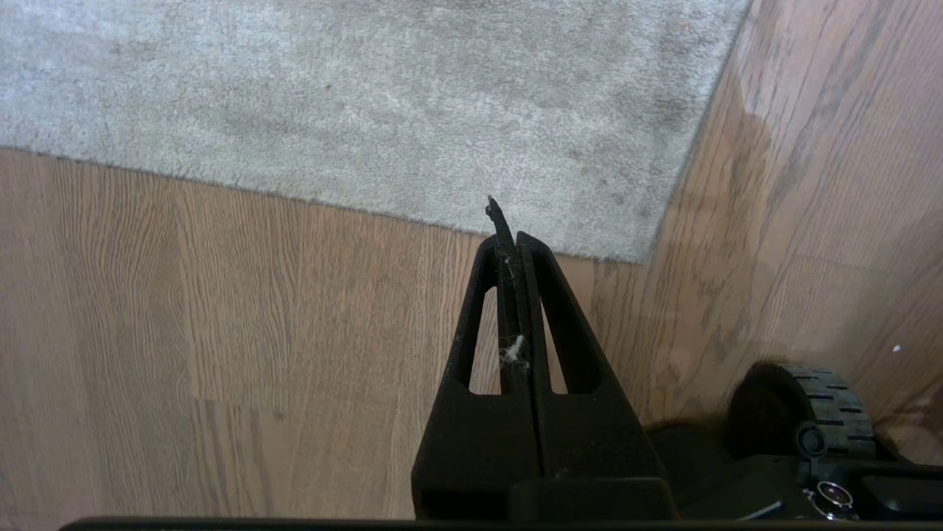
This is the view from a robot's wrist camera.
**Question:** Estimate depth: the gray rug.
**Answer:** 17.2 inches

